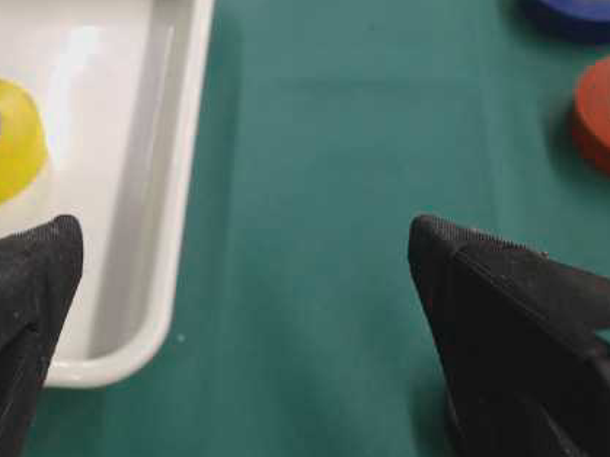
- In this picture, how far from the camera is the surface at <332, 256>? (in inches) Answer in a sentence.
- The range from the camera to the surface at <332, 256> is 17.4 in.
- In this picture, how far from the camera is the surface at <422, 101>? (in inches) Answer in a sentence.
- The range from the camera to the surface at <422, 101> is 19.7 in.
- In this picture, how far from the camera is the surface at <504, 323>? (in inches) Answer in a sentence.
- The range from the camera to the surface at <504, 323> is 4.9 in.
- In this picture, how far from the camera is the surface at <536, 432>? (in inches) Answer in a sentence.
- The range from the camera to the surface at <536, 432> is 5.2 in.
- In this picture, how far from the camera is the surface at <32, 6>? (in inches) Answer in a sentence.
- The range from the camera to the surface at <32, 6> is 21.2 in.
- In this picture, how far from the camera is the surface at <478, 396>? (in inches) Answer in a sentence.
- The range from the camera to the surface at <478, 396> is 5.5 in.
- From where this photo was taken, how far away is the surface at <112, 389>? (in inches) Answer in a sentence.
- The z-distance from the camera to the surface at <112, 389> is 15.7 in.
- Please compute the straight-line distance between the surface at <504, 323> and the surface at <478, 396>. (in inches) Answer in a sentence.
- The distance from the surface at <504, 323> to the surface at <478, 396> is 0.7 in.
